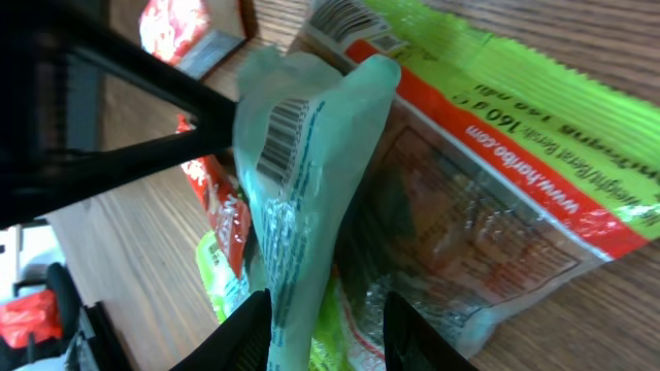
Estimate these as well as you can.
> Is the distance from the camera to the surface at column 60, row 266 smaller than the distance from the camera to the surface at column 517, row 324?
No
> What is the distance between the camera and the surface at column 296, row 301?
The distance from the camera to the surface at column 296, row 301 is 8.9 cm.
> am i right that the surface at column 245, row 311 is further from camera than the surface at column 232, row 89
No
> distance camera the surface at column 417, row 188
The surface at column 417, row 188 lies at roughly 9.9 cm from the camera.
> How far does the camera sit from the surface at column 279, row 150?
Relative to the camera, the surface at column 279, row 150 sits at a depth of 8.9 cm.
